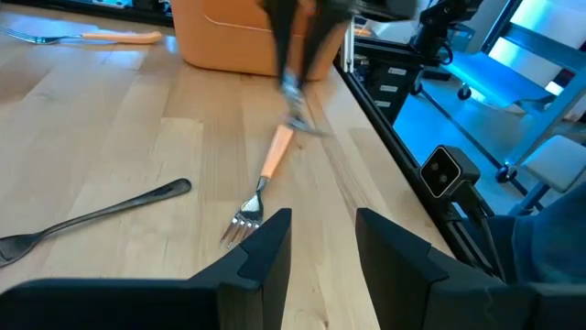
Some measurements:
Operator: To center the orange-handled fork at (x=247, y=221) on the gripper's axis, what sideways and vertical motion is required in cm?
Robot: left by 5.2 cm, down by 7.4 cm
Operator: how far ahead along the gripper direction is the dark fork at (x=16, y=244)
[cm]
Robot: 7.3 cm
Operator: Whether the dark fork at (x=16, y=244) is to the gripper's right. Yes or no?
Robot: no
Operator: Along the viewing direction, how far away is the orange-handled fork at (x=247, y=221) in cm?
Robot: 25.4 cm
